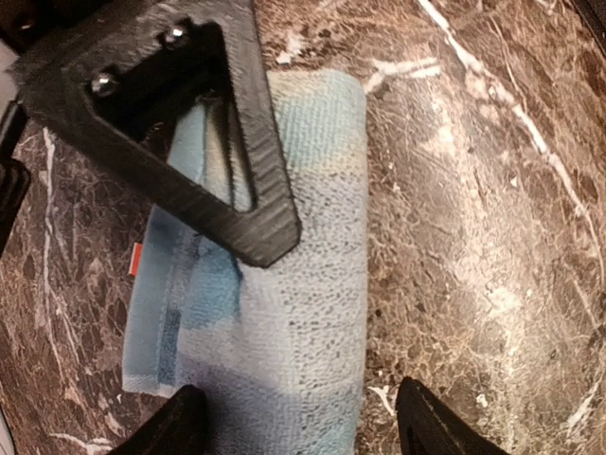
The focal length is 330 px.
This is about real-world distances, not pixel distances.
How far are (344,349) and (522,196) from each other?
0.330 ft

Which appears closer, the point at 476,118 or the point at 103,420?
the point at 476,118

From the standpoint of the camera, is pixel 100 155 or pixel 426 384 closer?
pixel 100 155

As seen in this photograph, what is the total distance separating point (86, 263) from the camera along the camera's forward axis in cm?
15.0

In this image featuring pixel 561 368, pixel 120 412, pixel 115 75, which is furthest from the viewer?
pixel 120 412

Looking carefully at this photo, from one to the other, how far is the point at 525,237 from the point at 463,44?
3.60 inches

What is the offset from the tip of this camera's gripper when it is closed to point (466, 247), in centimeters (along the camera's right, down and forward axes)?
(6.6, -4.6, 2.6)

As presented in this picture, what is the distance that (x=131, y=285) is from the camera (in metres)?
0.144

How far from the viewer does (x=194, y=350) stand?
0.094 m

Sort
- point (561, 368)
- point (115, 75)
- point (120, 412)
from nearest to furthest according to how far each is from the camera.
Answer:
point (115, 75) → point (561, 368) → point (120, 412)

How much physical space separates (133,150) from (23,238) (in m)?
0.173

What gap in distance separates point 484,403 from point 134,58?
0.175m

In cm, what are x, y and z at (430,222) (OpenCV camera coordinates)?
(5.3, -0.2, 12.1)

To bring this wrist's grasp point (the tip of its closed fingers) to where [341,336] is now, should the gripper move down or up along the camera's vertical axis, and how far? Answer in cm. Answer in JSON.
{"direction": "up", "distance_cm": 2.6}

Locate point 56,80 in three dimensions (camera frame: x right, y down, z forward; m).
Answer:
(-0.055, -0.034, 0.055)

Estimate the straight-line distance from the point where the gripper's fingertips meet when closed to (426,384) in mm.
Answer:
60

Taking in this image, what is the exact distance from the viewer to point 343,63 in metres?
0.130

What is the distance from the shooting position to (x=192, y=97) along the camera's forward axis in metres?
0.094

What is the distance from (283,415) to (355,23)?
0.514 feet

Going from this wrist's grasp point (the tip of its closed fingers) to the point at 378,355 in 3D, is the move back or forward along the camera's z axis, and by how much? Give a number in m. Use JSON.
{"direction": "forward", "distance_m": 0.030}

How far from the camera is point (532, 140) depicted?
0.372ft

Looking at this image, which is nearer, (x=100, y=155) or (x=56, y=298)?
(x=100, y=155)

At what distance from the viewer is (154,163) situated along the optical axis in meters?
0.070

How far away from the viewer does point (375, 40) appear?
0.128m

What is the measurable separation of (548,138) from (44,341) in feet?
0.982

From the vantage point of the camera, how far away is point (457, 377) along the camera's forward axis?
0.379 ft

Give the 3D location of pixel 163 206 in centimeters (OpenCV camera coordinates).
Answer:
(-3.1, -0.5, 7.3)
